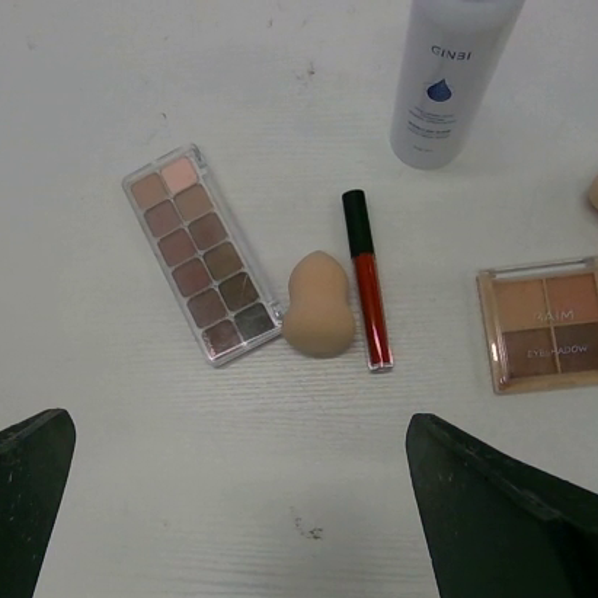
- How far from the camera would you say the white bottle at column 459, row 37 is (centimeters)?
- 21.9 centimeters
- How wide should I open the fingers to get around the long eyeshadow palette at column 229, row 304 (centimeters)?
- 5.1 centimeters
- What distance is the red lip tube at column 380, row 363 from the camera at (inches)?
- 12.1 inches
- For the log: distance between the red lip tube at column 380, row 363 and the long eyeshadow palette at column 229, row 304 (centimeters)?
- 9.2 centimeters
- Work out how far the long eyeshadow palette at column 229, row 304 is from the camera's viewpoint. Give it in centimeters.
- 32.8 centimeters
